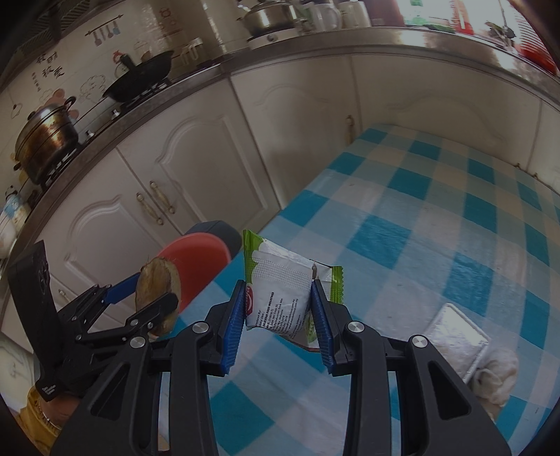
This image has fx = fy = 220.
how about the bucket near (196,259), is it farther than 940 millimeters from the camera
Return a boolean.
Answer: false
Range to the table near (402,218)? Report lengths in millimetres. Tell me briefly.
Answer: Somewhere near 220 millimeters.
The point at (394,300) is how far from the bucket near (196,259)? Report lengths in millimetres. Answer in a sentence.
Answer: I get 419 millimeters.
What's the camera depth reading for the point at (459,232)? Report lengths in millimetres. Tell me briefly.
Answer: Looks like 183 millimeters.
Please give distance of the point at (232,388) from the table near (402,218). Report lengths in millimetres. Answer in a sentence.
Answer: It comes to 247 millimeters.
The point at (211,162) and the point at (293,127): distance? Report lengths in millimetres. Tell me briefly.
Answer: Somewhere around 288 millimeters.
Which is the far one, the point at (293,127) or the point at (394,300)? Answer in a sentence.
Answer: The more distant is the point at (293,127).
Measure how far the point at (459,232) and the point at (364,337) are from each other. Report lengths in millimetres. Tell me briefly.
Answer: 212 millimeters or so.
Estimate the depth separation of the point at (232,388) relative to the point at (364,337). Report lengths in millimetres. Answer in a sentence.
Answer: The gap is 83 millimeters.
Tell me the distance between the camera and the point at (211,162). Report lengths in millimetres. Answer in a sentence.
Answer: The camera is 660 millimeters from the point at (211,162).
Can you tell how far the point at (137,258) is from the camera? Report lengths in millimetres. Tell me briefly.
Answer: Maybe 573 millimeters.
